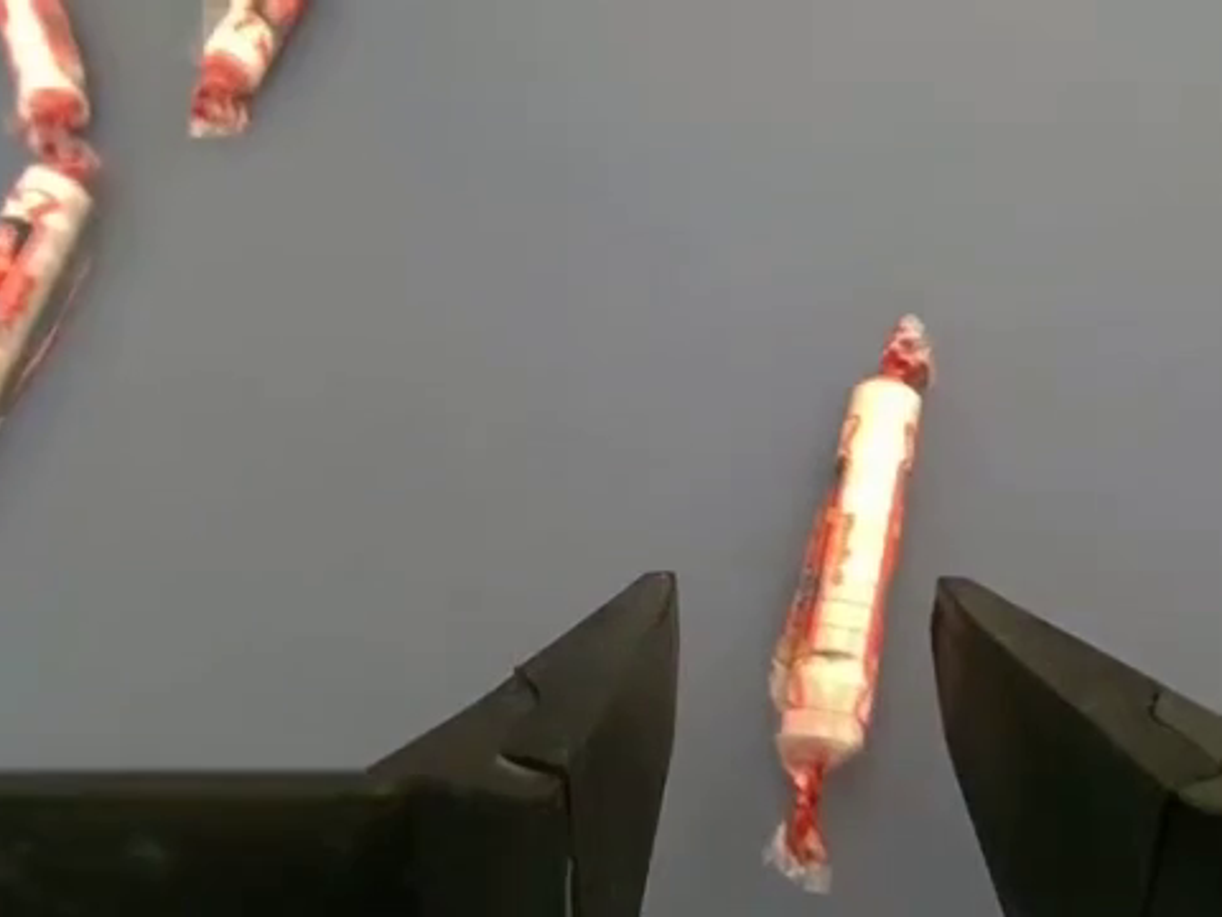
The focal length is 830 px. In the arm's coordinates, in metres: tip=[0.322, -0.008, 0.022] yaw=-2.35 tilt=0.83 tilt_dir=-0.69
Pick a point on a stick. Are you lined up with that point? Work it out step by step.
Stick: pixel (836, 574)
Spot straight below the gripper: (818, 639)
Error right in the image ≈ 0.004 m
Error up in the image ≈ 0.011 m
Image right, in the arm's axes = (cos(yaw), sin(yaw)) = (cos(-2.35), sin(-2.35)) = (-0.703, -0.711)
Image up, in the arm's axes = (-sin(yaw), cos(yaw)) = (0.711, -0.703)
Move = error right × image right + error up × image up = 0.004 × (-0.703, -0.711) + 0.011 × (0.711, -0.703) = (0.005, -0.011) m
Target = tip + move = (0.322, -0.008) + (0.005, -0.011) = (0.327, -0.019) m
Distance to move = √(0.005² + (-0.011)²) = 0.012 m
Lined up (within 0.02 m)? 0.012 < 0.02, so yes
